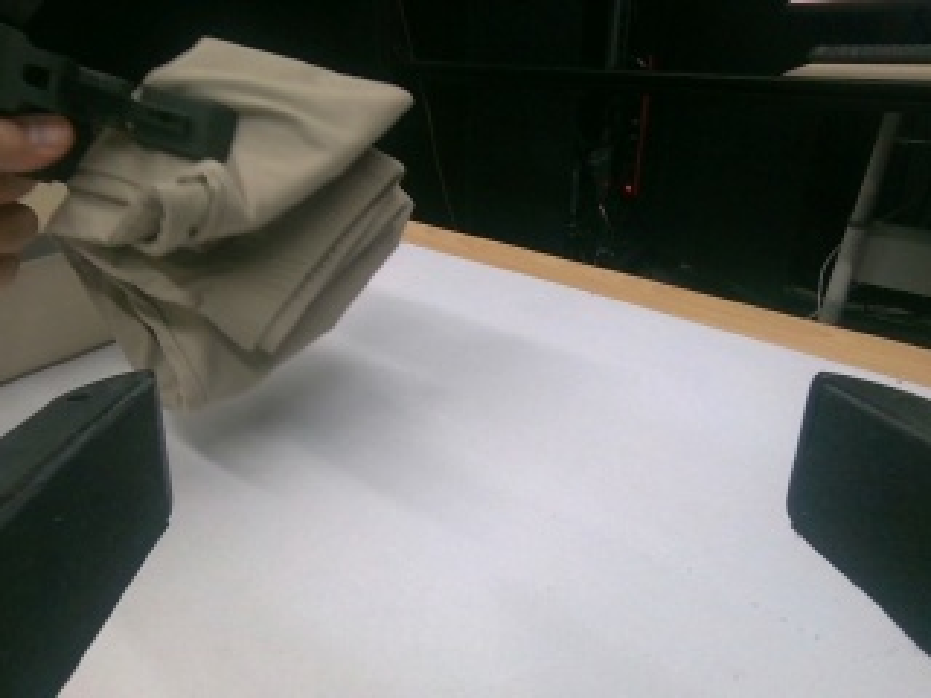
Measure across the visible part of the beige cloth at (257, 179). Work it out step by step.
True size ≈ 16.8 cm
Edge pixels: (122, 347), (342, 75)
Apparent size = √((342 - 122)² + (347 - 75)²) = 350 px
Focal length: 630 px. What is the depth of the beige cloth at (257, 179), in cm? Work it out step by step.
Distance = focal length · true size / apparent size = 630 · 16.8 / 350 = 30.2 cm
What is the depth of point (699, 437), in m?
0.326
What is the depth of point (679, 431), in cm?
33.1
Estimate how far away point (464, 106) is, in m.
1.839
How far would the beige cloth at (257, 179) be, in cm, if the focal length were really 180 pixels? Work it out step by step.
Distance = focal length · true size / apparent size = 180 · 16.8 / 350 = 8.6 cm
